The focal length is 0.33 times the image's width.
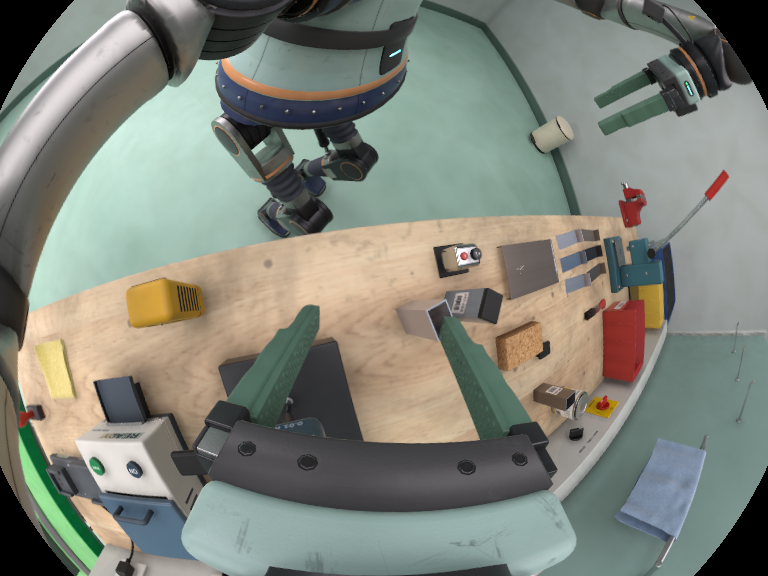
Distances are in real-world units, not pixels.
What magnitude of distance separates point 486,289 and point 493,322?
1.69 inches

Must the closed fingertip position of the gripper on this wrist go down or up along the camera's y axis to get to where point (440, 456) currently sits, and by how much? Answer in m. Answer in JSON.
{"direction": "down", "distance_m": 0.018}

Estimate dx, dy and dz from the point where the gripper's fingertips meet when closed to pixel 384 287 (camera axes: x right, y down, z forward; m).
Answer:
(0.003, -0.024, 0.191)

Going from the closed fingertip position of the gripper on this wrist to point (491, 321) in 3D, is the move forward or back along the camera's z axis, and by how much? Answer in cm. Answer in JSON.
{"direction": "forward", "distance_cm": 13.2}

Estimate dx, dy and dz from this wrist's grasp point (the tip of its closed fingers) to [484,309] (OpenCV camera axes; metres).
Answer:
(0.125, 0.003, 0.128)

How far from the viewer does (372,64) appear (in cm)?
27.5

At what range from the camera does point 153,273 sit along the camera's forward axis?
0.810 ft

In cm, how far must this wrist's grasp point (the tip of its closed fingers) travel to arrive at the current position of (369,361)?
19.5

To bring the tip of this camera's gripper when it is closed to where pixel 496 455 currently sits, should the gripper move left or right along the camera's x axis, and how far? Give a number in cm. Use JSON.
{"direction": "right", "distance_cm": 3.1}

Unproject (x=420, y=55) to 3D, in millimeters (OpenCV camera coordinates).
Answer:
(305, -1941, 1488)

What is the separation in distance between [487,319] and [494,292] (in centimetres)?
3.6

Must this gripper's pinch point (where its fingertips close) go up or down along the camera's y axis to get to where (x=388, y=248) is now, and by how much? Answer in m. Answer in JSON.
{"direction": "up", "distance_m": 0.080}

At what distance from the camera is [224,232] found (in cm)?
101.2

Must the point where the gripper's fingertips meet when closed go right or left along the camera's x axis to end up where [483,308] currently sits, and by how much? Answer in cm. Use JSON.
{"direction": "right", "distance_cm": 12.4}

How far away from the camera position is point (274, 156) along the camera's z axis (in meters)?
0.518

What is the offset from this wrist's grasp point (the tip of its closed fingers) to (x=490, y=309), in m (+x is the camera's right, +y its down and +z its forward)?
(0.135, 0.004, 0.132)

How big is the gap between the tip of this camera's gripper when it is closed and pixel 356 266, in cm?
19.0

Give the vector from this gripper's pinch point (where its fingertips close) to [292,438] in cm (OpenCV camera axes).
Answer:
(-2.0, 1.4, -11.5)

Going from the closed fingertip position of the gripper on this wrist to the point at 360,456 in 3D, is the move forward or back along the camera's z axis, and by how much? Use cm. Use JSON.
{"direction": "back", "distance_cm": 11.6}

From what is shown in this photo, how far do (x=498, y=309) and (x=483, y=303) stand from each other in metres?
0.026
